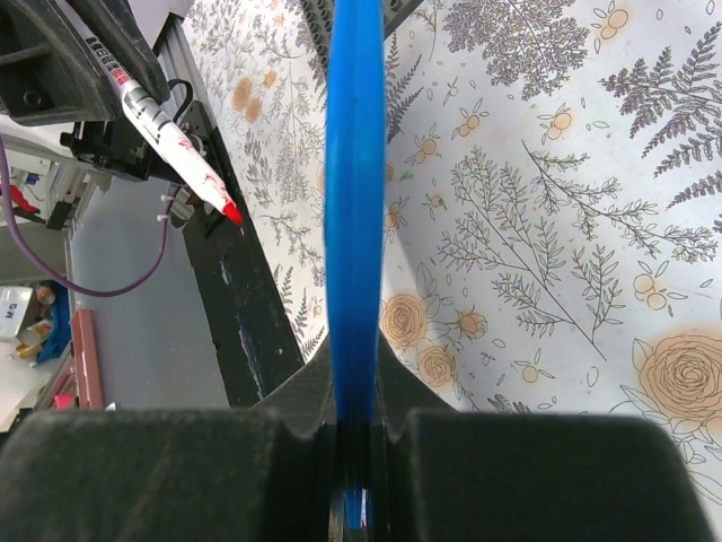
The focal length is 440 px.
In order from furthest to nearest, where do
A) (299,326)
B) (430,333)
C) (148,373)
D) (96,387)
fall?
(96,387), (148,373), (299,326), (430,333)

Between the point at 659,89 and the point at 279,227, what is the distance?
12.52 inches

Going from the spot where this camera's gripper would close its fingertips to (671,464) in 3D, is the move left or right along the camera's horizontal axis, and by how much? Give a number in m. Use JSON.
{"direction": "right", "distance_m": 0.024}

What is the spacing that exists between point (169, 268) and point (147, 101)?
49.9 centimetres

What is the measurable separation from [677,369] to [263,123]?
1.403 ft

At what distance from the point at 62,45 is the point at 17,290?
7.964 feet

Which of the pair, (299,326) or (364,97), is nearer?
(364,97)

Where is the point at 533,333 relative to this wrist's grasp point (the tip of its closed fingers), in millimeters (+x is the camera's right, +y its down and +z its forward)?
(101, 14, 107)

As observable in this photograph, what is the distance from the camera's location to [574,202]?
9.79 inches

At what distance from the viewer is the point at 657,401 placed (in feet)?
0.69

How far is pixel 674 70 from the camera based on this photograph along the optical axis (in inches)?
8.79

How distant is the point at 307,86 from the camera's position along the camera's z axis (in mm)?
432

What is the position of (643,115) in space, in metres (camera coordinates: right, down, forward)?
(0.148, -0.084, 0.230)

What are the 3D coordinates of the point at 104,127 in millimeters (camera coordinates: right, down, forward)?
(-261, -151, 445)

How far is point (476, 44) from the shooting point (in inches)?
12.02

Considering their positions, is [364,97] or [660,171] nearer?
[364,97]

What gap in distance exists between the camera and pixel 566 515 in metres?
0.03

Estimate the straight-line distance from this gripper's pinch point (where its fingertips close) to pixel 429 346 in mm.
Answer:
164

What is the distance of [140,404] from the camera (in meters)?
0.61

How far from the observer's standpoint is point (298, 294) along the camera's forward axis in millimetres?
404

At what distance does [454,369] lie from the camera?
11.33 inches

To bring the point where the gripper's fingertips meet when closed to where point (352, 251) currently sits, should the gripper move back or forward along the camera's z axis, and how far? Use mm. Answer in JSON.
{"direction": "back", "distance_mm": 87}

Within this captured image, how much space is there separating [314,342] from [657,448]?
0.36 metres

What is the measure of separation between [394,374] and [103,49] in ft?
0.47

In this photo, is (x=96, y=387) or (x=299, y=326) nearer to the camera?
(x=299, y=326)

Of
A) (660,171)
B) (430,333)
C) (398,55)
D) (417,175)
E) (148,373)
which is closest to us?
(660,171)

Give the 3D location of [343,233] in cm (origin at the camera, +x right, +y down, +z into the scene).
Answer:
(-0.2, -0.6, 6.1)
